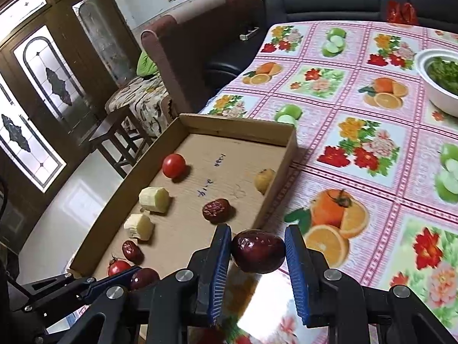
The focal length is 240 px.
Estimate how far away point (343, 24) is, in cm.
41.4
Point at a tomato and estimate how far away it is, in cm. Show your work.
Location: (174, 165)
Edge pixels: (168, 155), (179, 176)
Apparent span = sqrt((179 - 168)**2 + (176 - 155)**2) = 24 px
Real span ~ 3.3 cm
Depth = focal length * real span / apparent span = 240 * 3.3 / 24 = 33.0 cm
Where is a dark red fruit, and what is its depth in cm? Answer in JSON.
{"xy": [257, 251], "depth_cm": 11.4}
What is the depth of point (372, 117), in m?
0.296
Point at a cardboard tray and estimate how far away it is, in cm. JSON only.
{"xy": [223, 151], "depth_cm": 33.4}
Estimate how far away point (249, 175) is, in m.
0.292
